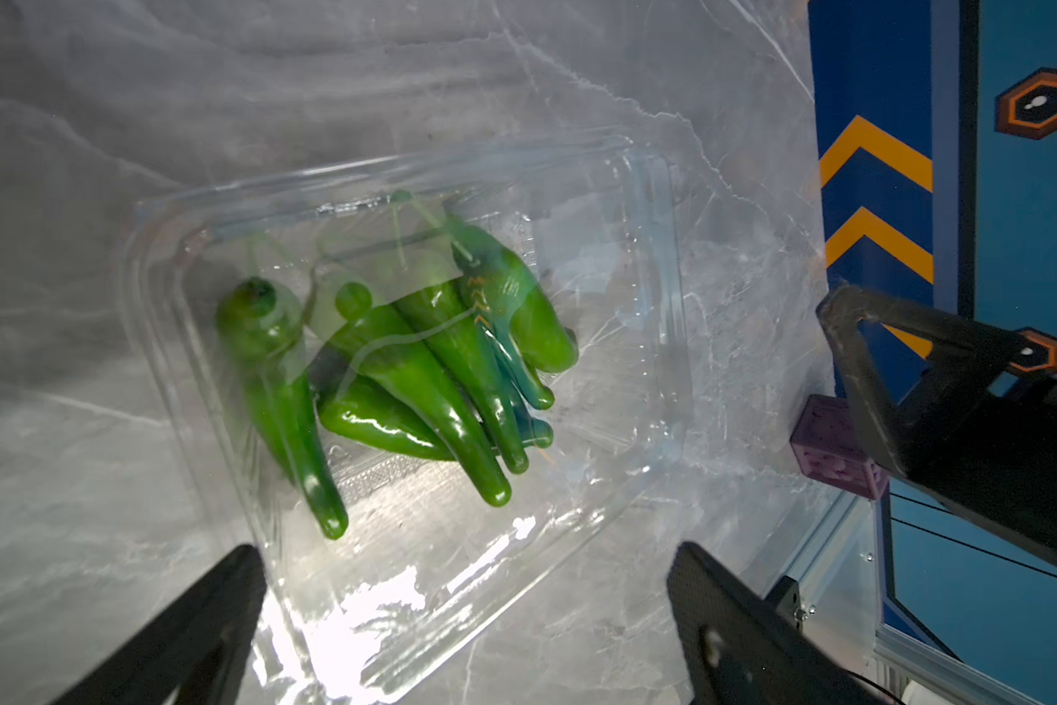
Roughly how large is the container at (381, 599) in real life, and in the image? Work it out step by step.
True span ~ 22.3 cm
Edge pixels: (382, 158), (459, 647)
Apparent span = sqrt((459 - 382)**2 + (647 - 158)**2) = 495 px
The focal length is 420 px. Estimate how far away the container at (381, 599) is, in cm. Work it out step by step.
Depth = focal length * true span / apparent span = 420 * 22.3 / 495 = 18.9 cm
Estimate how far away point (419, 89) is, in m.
0.18
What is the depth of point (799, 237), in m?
0.36
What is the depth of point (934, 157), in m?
0.37
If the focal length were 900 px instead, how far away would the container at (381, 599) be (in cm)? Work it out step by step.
Depth = focal length * true span / apparent span = 900 * 22.3 / 495 = 40.5 cm
